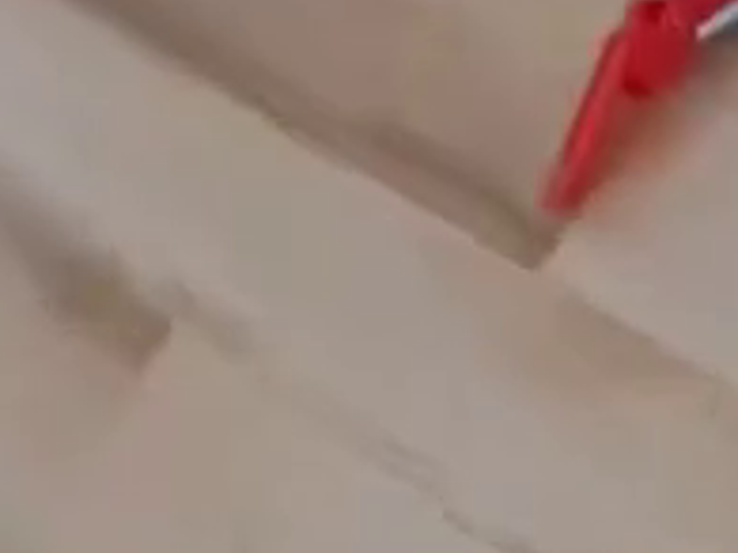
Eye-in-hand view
what is distance of the spot at pixel (x=96, y=520) to the camera
I'd say 23.7 centimeters.
How far does the camera sit from the spot at pixel (x=255, y=17)?
27.7 centimeters, roughly.
Need depth of the spot at pixel (x=361, y=62) from the camera.
It's about 26.3 centimeters away.
What's the straight distance from the spot at pixel (x=630, y=92) over to the spot at pixel (x=361, y=62)?
Straight line: 5.7 centimeters.
What's the difference between how far the spot at pixel (x=149, y=342) is and how far the spot at pixel (x=501, y=486) is from the camera?
The gap is 3.6 centimeters.
